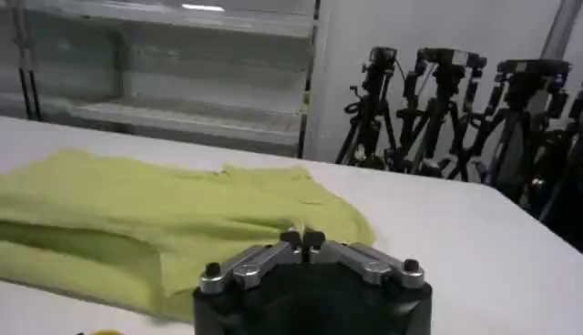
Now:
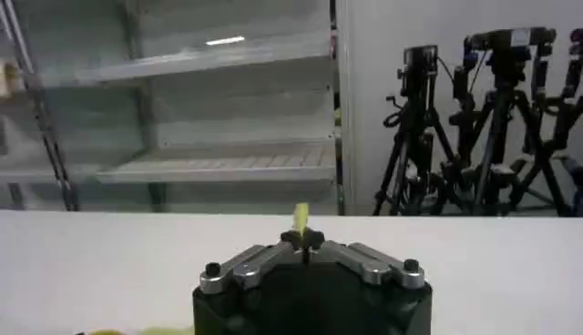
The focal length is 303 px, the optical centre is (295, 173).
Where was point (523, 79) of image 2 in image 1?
[457, 93]
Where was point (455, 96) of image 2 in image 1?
[404, 95]
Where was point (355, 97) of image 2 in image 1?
[324, 84]
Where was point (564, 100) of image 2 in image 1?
[485, 117]
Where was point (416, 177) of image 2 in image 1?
[363, 156]
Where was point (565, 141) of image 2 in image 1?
[480, 150]
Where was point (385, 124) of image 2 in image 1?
[346, 110]
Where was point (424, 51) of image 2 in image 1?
[385, 52]
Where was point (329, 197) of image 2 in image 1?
hidden
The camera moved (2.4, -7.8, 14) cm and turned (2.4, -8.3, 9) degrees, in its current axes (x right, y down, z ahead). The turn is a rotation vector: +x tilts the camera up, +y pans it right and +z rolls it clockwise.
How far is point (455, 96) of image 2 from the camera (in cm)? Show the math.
Match in image 1: (404, 95)
Lens distortion: small
With the camera's turn undone = (404, 95) rotated by (-2.4, 8.3, -9) degrees = (441, 84)
Parallax in x = 441 - 455 = -14 px
Pixels from centre = 441 - 295 = 146 px
Depth = (focal length · move right - pixels from centre · move ahead) / parallax = (303 · 2.4 - 146 · 14) / (-14) = (727.2 - 2044) / (-14) = -1316.8 / (-14) = 94.1 cm
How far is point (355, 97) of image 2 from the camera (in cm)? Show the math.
Match in image 1: (324, 84)
Lens distortion: small
With the camera's turn undone = (324, 84) rotated by (-2.4, 8.3, -9) degrees = (355, 89)
Parallax in y = 89 - 97 = -8 px, too small to triangulate
Depth by eye ≈ 134.1 cm
